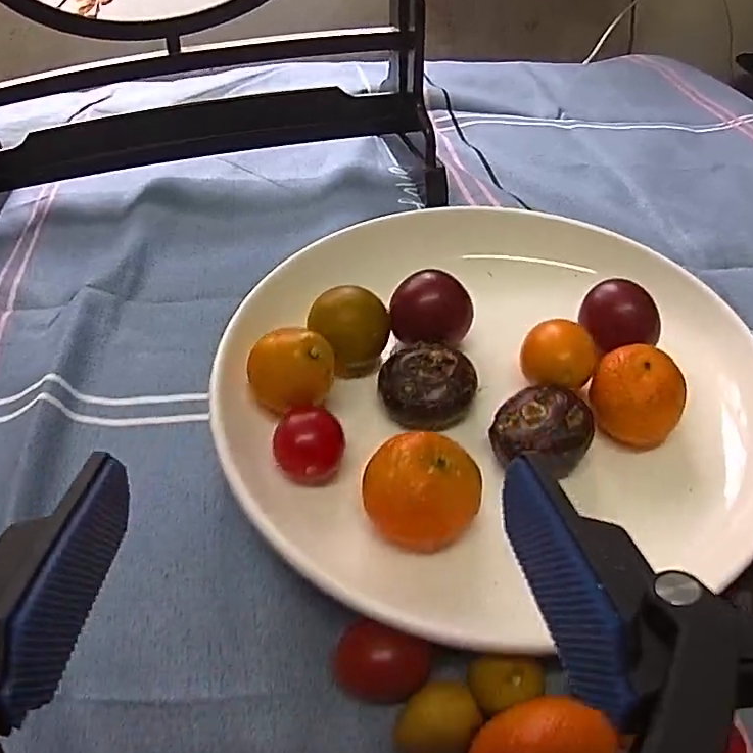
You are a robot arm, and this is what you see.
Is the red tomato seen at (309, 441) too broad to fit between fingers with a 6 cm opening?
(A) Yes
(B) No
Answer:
B
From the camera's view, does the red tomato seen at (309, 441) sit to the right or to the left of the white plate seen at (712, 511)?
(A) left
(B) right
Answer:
A
